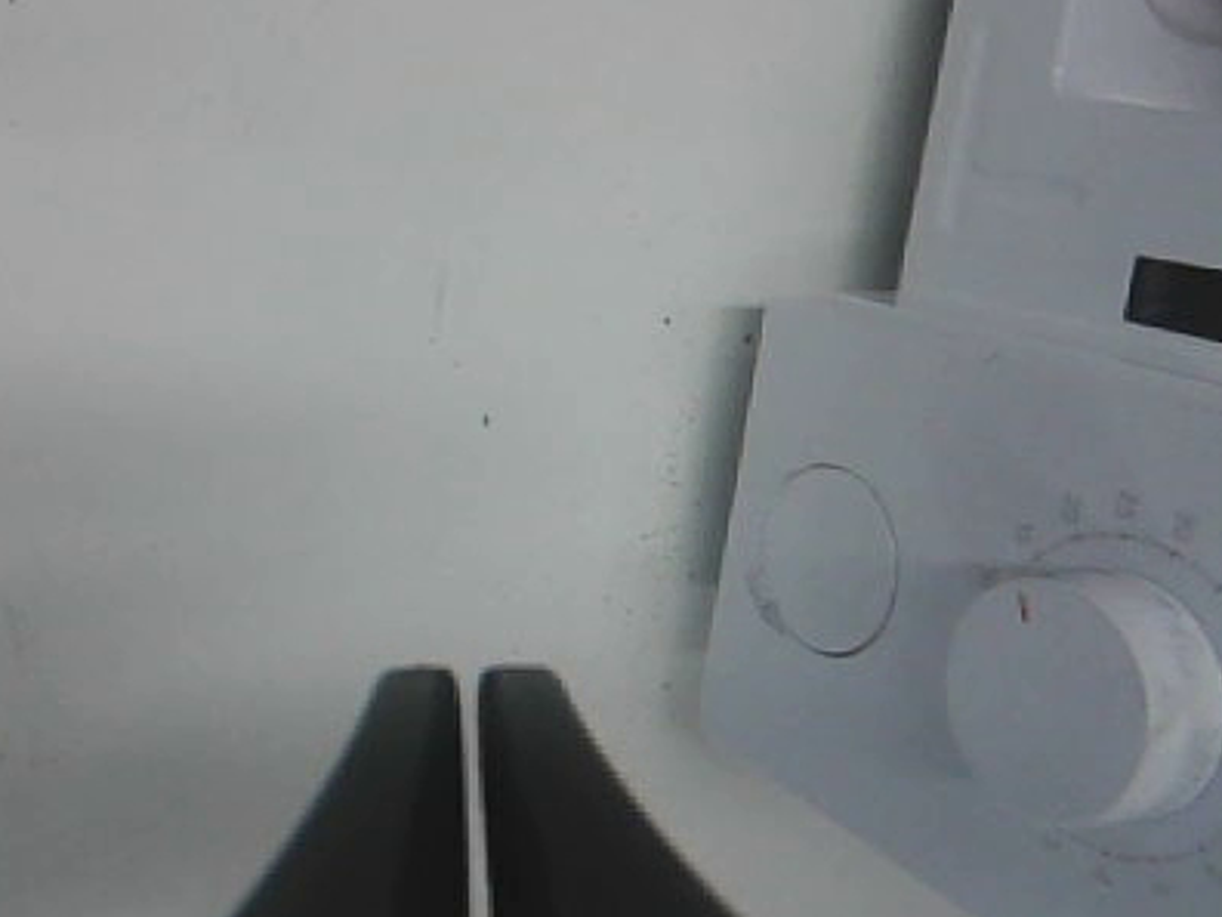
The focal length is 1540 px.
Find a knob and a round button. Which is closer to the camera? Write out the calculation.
Knob: at (1087, 705), depth ≈ 21.7 cm
Round button: at (825, 563), depth ≈ 28.3 cm
Comparison: 21.7 < 28.3
Closer to the camera: knob
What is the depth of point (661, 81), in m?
0.296
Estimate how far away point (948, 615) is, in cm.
25.8
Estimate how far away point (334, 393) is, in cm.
27.9
